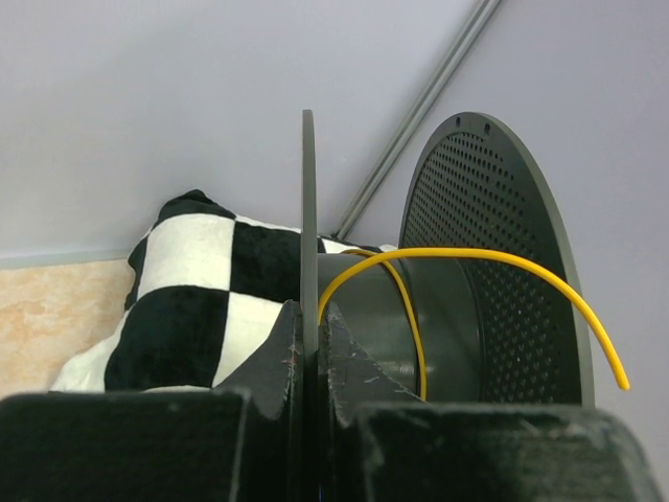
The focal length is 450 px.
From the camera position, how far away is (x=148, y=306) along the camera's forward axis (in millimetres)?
606

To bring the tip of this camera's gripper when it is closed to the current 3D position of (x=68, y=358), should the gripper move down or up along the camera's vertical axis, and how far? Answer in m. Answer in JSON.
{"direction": "down", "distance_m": 0.137}

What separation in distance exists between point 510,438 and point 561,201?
31.99 inches

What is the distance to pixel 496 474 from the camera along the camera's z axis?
0.103 ft

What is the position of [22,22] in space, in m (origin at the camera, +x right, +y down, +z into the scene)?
(-0.357, -0.261, 0.494)

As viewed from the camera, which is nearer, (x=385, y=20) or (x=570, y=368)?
(x=570, y=368)

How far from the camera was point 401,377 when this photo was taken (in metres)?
0.166

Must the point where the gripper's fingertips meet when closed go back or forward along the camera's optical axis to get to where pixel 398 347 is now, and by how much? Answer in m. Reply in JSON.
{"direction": "forward", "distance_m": 0.021}

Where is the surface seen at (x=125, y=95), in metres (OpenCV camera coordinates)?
(-0.295, -0.219, 0.622)

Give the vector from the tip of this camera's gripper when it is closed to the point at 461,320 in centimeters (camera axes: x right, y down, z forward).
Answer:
(5.3, 0.6, 1.9)

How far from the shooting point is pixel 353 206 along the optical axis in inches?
43.88

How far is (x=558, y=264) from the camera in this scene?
0.124m

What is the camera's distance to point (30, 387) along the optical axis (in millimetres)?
590

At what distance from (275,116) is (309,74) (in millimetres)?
93

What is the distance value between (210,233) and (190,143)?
0.559 feet

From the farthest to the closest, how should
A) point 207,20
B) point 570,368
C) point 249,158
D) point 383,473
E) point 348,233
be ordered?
1. point 348,233
2. point 249,158
3. point 207,20
4. point 570,368
5. point 383,473

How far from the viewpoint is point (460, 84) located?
878mm

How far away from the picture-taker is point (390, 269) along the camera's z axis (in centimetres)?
18.4

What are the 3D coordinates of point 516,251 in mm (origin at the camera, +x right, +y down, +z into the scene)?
(56, 0, 141)

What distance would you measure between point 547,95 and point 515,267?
0.729m

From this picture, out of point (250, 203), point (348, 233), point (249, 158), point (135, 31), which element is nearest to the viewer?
point (135, 31)

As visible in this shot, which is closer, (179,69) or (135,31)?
(135,31)

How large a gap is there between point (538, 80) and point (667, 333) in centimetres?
43.5

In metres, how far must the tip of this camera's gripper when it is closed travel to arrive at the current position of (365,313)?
0.031

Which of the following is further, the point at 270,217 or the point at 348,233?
the point at 348,233

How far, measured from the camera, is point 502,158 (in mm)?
152

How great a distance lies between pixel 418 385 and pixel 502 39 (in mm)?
807
